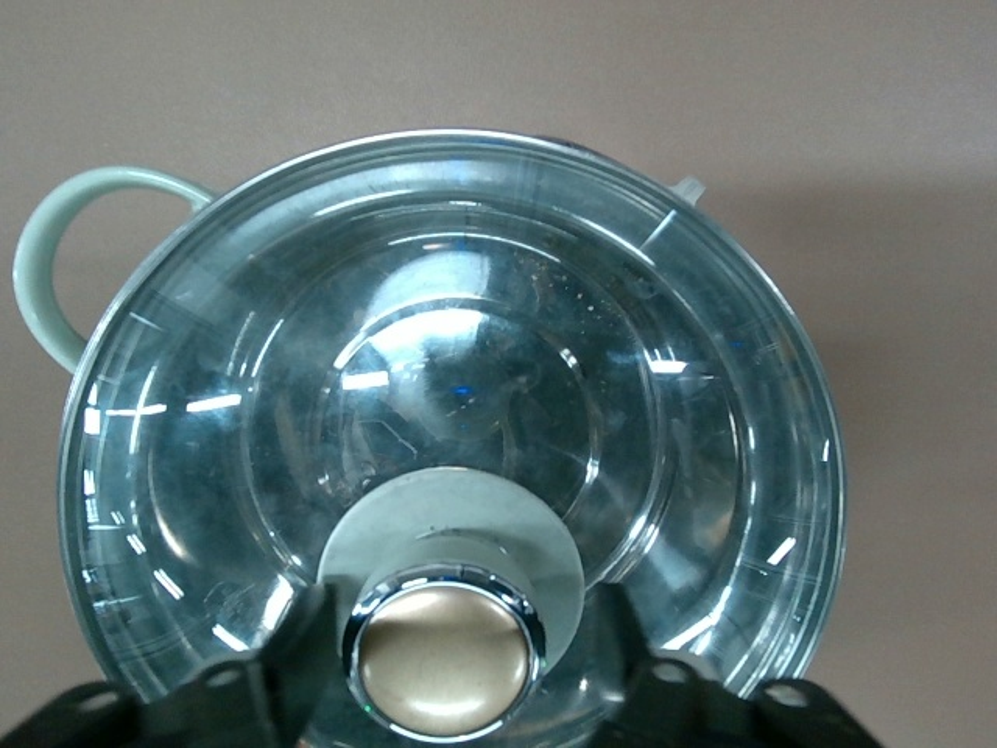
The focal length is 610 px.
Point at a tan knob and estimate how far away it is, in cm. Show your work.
Location: (444, 667)
Opposite edges: (385, 716), (500, 602)
Span in pixels = sqrt((500 - 385)^2 + (716 - 602)^2) = 162 px
Real span ≈ 3.7 cm
Depth = focal length * real span / span in pixels = 610 * 3.7 / 162 = 13.9 cm
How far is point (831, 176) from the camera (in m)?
0.306
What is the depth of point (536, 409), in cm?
21.8
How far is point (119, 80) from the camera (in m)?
0.280
